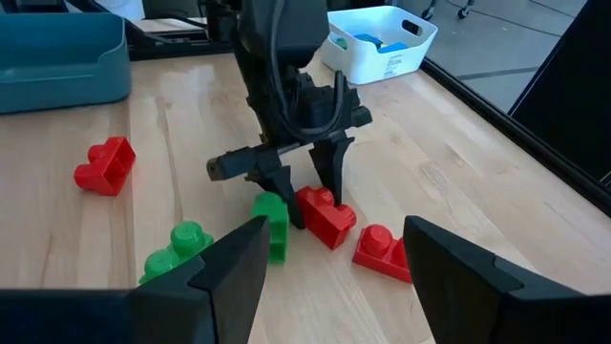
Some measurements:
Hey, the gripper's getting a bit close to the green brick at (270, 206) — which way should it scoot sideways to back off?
right

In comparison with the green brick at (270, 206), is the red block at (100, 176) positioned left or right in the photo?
left

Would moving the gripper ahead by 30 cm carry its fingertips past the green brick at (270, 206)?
yes

